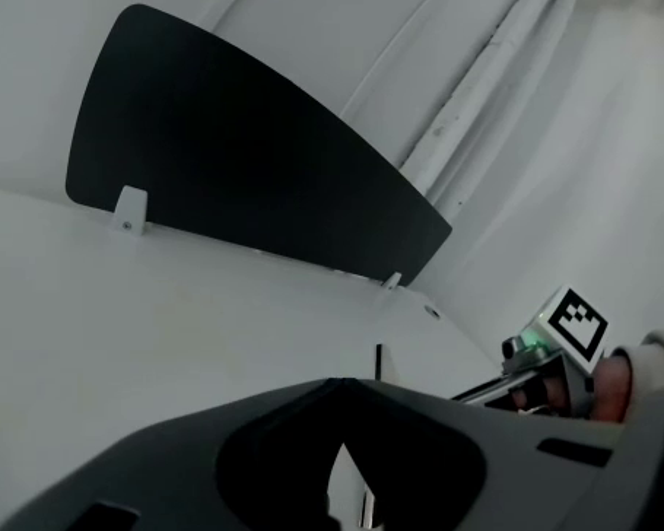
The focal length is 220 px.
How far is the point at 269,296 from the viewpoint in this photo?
0.999 ft

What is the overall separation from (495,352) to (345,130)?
2.967 feet

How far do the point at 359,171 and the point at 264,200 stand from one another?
0.556 feet

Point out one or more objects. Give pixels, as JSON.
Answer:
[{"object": "white table", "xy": [92, 343]}]

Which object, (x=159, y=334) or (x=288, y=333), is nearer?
(x=159, y=334)

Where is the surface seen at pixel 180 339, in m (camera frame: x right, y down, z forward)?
(-0.141, 0.067, 0.175)

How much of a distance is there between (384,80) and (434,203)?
41.5 centimetres

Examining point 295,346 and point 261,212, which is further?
point 261,212

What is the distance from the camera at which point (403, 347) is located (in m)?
0.399

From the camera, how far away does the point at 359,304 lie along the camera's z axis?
45.5cm

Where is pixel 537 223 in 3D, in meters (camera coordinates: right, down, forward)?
(0.804, -0.174, 0.664)

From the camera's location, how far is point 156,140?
202mm

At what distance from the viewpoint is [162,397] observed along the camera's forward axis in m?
0.126

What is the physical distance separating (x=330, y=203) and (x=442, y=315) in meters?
0.692

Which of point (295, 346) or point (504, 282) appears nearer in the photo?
point (295, 346)

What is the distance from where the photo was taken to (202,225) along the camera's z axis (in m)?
0.294

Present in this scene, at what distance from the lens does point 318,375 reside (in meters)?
0.235

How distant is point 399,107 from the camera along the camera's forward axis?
0.456 metres
